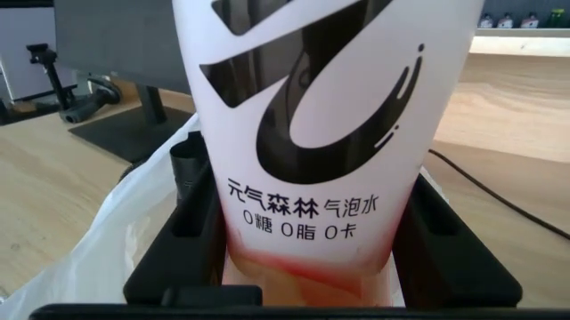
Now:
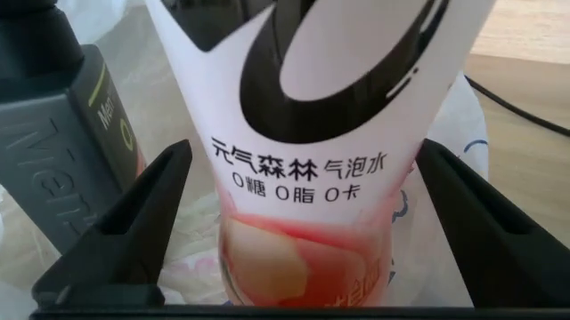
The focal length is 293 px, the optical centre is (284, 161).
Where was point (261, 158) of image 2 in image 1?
moved
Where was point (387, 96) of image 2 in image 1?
on the gripper
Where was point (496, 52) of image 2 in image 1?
[499, 148]
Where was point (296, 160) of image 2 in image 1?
moved
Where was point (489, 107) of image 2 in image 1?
[490, 200]
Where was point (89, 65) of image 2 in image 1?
hidden
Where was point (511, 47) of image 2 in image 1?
[511, 145]
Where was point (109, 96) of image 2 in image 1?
hidden
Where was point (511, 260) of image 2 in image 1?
on the gripper
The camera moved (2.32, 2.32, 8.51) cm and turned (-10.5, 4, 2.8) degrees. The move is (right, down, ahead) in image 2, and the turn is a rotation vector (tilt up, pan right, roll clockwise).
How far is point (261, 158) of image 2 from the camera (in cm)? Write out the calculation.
In image 1: it moved, so can't triangulate
Estimated depth: about 6.2 cm
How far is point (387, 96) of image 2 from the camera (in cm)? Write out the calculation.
In image 1: it moves with the camera, so can't triangulate
Estimated depth: about 5.3 cm
